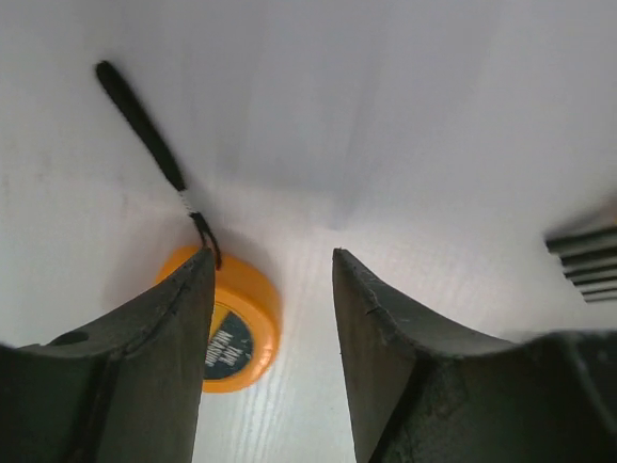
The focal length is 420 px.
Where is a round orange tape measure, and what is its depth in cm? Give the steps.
Position in the image: (243, 346)
Opposite edges: (237, 390), (252, 267)
Size in pixels = sqrt((252 - 237)^2 + (390 - 267)^2) = 124 px
Physical size: about 5.3 cm
Distance from the camera = focal length * physical size / size in pixels = 420 * 5.3 / 124 = 18.0 cm
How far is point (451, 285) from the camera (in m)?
0.17
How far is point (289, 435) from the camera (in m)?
0.21
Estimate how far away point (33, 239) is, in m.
0.18
